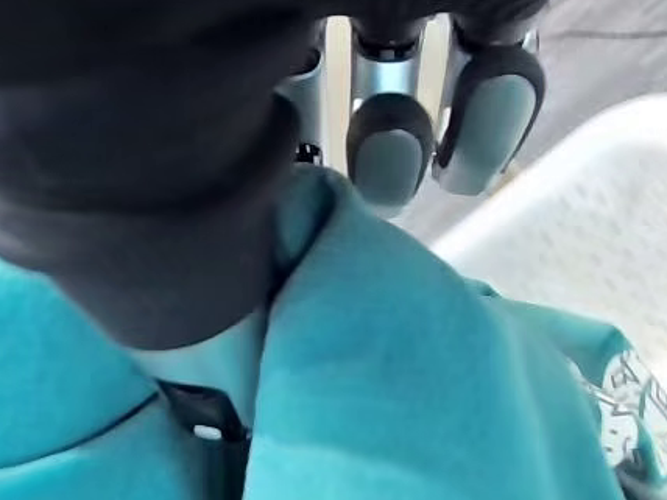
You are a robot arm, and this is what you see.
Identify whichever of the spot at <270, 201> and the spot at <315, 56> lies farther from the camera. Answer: The spot at <315, 56>
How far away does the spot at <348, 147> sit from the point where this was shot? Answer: 4.2 inches
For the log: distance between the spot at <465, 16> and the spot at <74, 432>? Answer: 3.5 inches
